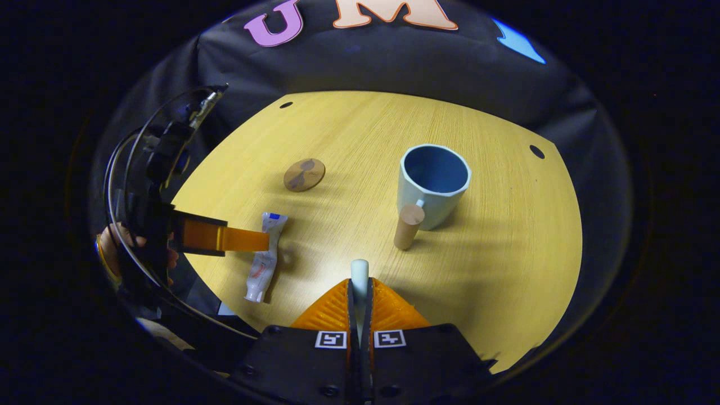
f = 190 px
1. Quick one: point (462,90) or point (481,306), which is farther out from the camera?
Point (462,90)
